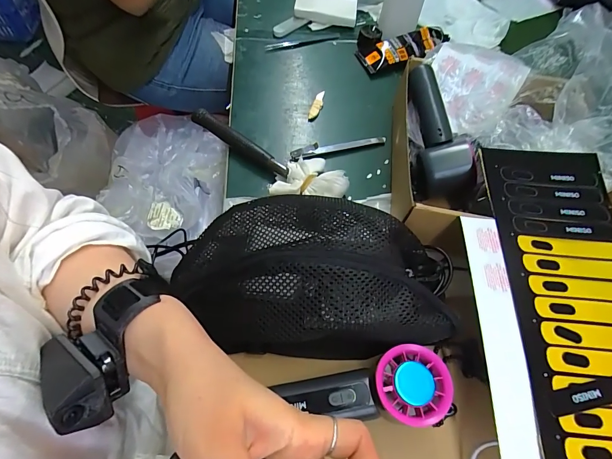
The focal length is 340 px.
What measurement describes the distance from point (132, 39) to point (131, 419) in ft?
2.07

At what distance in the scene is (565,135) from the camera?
14.32 inches

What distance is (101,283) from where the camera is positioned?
24.0 cm

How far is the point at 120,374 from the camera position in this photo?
0.710 feet

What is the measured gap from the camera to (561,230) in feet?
1.03

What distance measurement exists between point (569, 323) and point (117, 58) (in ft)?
2.62

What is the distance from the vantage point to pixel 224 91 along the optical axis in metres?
0.73

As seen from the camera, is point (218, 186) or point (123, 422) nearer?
point (123, 422)

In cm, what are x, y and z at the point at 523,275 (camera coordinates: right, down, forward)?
(18.2, 3.8, 28.8)

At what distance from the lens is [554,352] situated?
0.848 feet

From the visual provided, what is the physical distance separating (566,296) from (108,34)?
0.78m

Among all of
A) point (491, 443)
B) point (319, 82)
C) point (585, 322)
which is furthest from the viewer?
point (319, 82)

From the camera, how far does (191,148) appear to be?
75.3 cm

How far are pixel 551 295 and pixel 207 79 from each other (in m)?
0.70

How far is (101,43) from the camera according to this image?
63.5 cm

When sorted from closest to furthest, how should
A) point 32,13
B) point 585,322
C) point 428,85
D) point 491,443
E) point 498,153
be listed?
point 491,443
point 585,322
point 498,153
point 428,85
point 32,13

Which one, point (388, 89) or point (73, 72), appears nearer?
point (388, 89)

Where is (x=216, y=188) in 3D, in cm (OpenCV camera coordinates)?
(-19.6, -8.9, 75.0)

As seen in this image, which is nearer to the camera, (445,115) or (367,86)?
(445,115)

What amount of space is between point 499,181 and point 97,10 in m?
0.69

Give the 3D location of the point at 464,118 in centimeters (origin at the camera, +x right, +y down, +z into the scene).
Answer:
(19.8, -13.9, 42.8)

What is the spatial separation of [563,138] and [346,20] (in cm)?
37.6

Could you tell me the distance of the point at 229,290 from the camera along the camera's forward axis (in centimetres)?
35.7
